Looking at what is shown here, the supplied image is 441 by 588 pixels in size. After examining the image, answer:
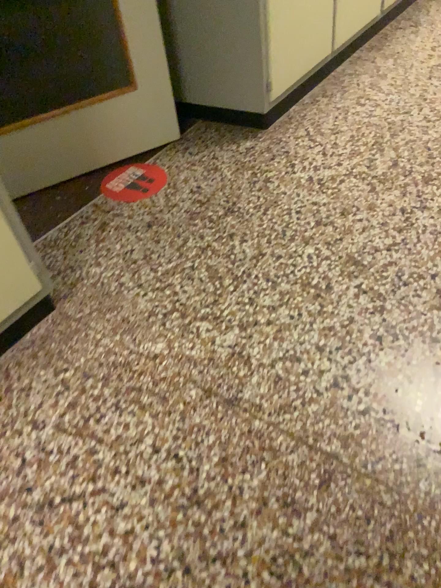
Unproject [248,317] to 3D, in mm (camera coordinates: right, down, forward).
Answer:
(91, 93, 1543)

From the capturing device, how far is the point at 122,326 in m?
1.57

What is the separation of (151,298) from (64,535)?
2.48 feet

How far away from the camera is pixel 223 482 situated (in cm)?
118

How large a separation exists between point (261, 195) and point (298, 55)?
32.0 inches

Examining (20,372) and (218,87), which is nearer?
(20,372)

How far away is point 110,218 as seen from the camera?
2.00m

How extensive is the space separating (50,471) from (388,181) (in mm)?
1613

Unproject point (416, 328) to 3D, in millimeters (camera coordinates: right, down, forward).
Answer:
(584, 121, 1447)

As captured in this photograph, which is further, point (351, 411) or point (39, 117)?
point (39, 117)

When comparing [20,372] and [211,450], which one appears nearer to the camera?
[211,450]

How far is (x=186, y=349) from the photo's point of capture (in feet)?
4.85

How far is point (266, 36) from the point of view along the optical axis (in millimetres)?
2045

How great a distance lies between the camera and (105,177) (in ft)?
7.28

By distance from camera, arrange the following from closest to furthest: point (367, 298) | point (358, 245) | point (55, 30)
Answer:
point (367, 298)
point (358, 245)
point (55, 30)

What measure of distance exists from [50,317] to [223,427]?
72 cm

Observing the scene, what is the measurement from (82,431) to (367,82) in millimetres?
2306

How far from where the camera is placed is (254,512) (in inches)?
44.3

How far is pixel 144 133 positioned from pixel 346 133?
94 centimetres

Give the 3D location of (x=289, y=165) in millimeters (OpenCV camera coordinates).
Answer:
(307, -537, 2131)

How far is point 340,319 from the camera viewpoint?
1.50m

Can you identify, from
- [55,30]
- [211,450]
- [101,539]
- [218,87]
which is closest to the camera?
[101,539]

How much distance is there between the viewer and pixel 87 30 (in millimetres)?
2391
